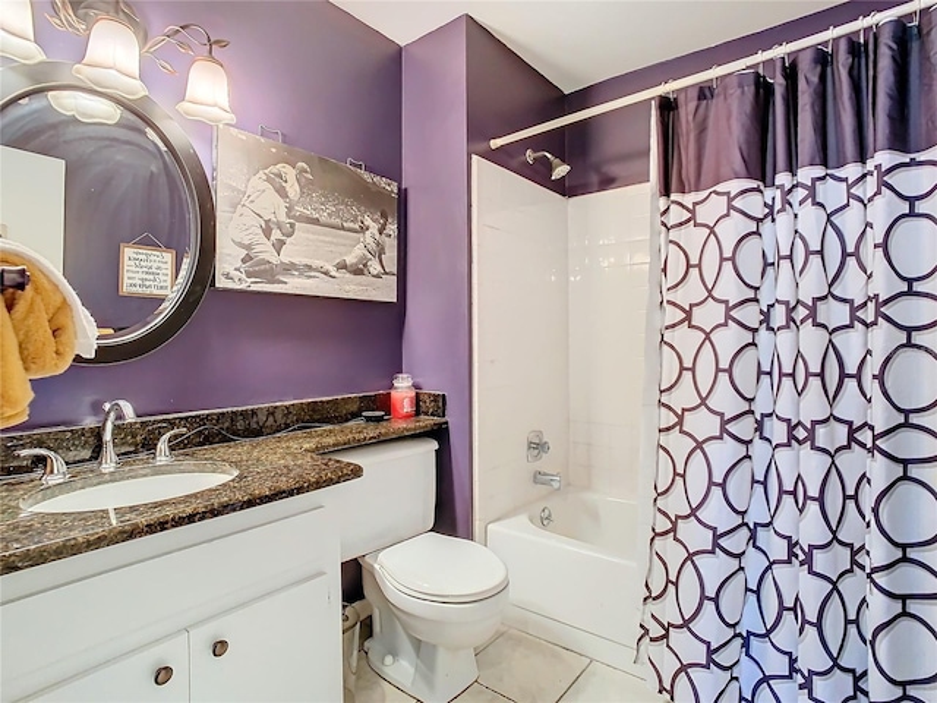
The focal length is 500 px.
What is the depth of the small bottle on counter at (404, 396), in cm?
209.2
